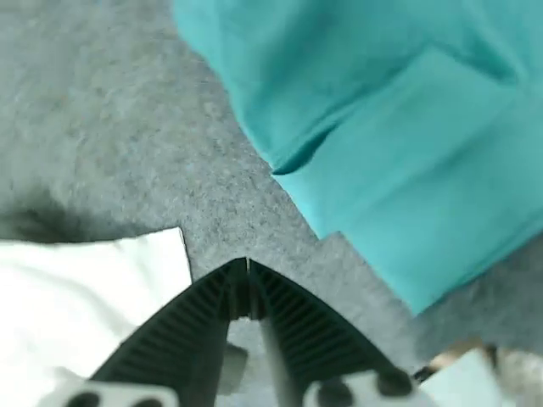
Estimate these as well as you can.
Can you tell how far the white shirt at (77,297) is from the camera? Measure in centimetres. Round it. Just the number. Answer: 25
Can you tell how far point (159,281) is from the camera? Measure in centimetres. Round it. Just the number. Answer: 26
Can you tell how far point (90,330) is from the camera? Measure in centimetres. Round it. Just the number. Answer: 25
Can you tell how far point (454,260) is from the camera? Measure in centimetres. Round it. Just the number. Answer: 23
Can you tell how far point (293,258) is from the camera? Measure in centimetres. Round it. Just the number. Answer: 25
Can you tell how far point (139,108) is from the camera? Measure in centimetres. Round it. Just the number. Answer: 25
